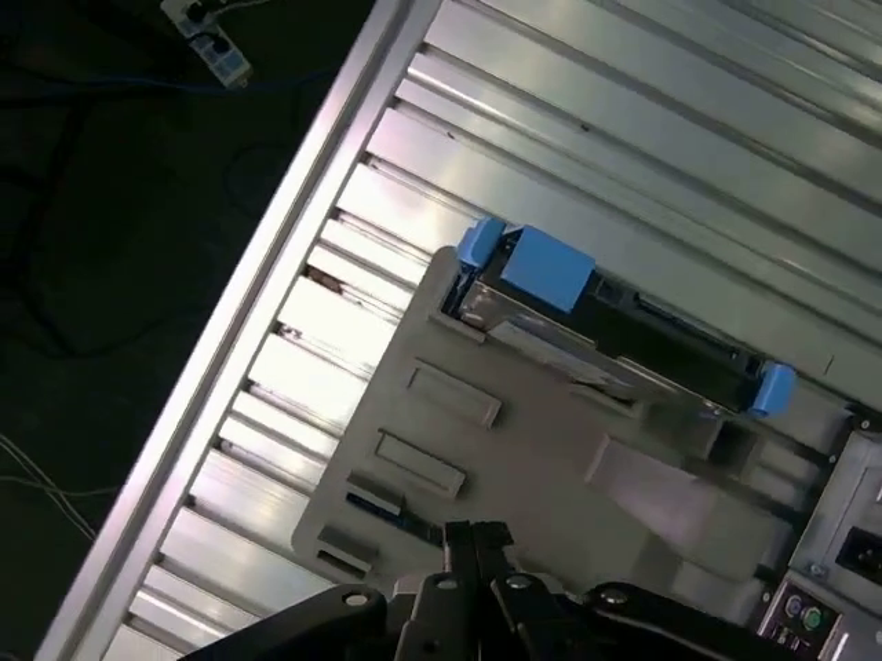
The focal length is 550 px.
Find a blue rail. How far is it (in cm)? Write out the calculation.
Pixel: (772, 390)
Opposite edges: (764, 418), (785, 365)
Apparent span = sqrt((785 - 764)**2 + (418 - 365)**2) = 57 px
Real span ~ 1.8 cm
Depth = focal length * real span / apparent span = 550 * 1.8 / 57 = 17.4 cm
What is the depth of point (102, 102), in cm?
116.7
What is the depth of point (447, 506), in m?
0.326
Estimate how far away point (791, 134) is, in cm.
34.4
